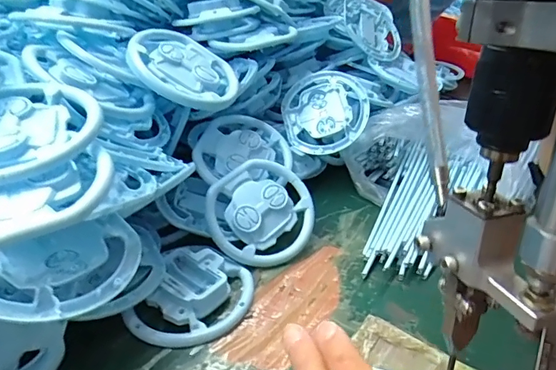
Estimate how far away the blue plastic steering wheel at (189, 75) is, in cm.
40.5
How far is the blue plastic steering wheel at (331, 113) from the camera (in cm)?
51.0
